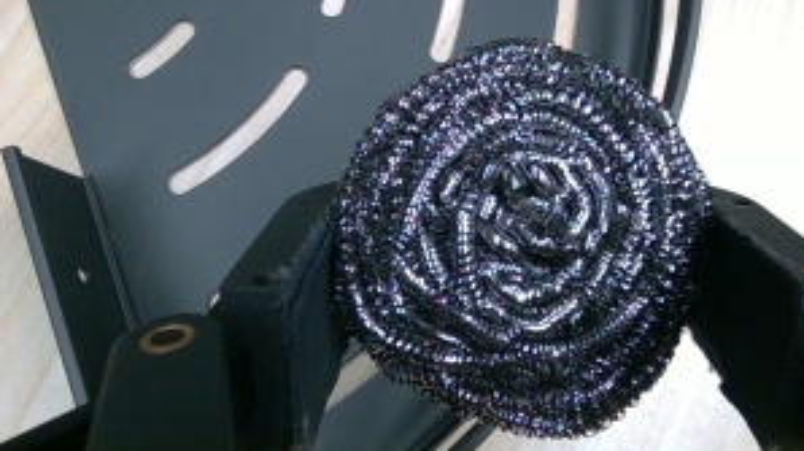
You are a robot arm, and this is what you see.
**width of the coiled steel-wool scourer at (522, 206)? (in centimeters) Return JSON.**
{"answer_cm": 5.4}

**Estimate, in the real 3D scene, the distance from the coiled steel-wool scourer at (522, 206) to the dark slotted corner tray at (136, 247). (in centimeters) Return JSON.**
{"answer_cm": 14.9}

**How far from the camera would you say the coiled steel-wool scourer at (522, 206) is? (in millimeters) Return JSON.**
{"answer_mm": 81}

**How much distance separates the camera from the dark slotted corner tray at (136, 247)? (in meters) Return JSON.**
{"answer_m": 0.181}

